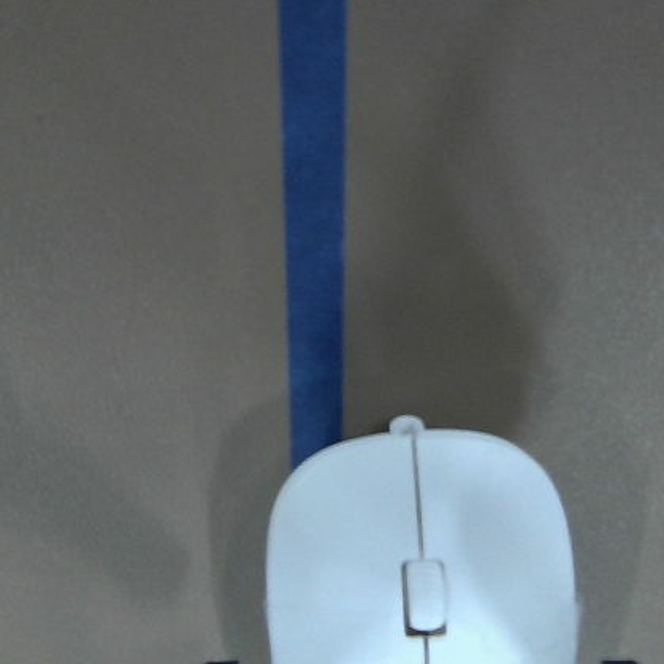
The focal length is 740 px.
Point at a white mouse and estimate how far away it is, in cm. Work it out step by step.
Position in the image: (419, 549)
Endpoints: (268, 540), (569, 540)
Size in pixels = 569 - 268 = 301 px
Physical size: about 5.4 cm
Distance = focal length * physical size / size in pixels = 740 * 5.4 / 301 = 13.3 cm
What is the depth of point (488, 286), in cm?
12.9
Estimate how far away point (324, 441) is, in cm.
14.0
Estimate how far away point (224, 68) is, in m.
0.111
